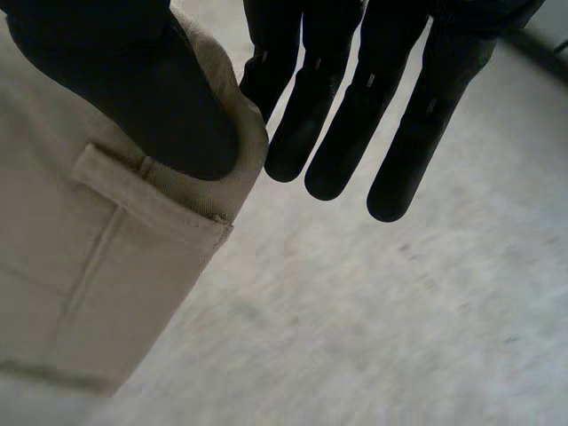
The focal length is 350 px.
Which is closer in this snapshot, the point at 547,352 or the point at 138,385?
the point at 138,385

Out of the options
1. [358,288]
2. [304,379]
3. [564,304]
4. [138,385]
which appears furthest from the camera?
[564,304]

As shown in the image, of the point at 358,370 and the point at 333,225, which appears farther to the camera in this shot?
the point at 333,225

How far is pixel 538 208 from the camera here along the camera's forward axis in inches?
33.96

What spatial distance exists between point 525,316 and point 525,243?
185mm

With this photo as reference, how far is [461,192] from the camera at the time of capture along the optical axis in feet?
2.644

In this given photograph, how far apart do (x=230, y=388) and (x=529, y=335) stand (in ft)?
1.886

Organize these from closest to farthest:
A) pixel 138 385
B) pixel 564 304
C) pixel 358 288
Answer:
pixel 138 385 < pixel 358 288 < pixel 564 304

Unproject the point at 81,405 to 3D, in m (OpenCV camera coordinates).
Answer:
(-0.237, 0.231, 0.411)

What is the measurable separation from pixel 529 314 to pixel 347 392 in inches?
17.16

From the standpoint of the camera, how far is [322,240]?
0.627 meters

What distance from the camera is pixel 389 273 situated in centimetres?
63.4

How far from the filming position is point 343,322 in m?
0.560

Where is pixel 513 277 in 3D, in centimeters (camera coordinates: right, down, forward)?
(48.4, 14.0, 72.2)

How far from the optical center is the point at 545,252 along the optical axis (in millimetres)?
790

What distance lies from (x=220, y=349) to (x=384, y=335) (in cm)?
26.8

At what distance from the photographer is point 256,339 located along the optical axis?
1.659 feet

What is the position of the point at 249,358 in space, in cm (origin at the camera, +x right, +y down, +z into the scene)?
(-4.4, 20.9, 49.0)

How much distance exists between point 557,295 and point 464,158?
0.364 metres

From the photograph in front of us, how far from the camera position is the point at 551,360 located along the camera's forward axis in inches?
25.41

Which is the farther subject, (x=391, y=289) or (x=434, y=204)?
(x=434, y=204)

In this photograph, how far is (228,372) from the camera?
1.557 ft

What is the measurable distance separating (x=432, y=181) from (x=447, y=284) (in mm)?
248
